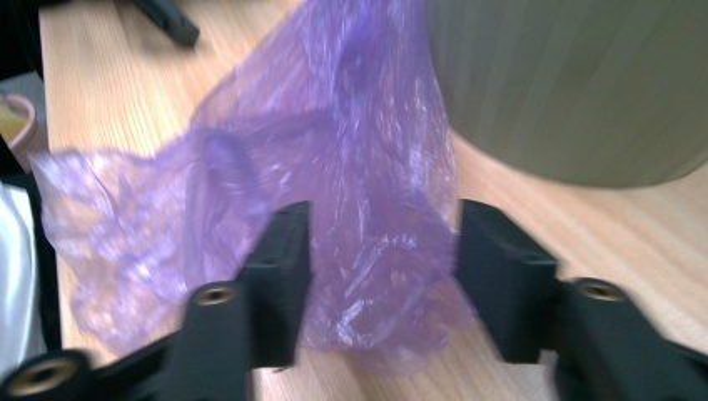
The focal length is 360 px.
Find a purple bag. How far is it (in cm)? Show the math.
Position in the image: (318, 129)
Edge pixels: (46, 218), (454, 175)
Size in the image = √((454 − 46)² + (218 − 175)²) = 410 px
Real size ≈ 19.6 cm
Depth = focal length × real size ÷ size in the image = 360 × 19.6 ÷ 410 = 17.2 cm
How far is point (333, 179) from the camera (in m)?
0.171
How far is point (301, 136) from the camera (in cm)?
18.7
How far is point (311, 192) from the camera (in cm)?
16.8
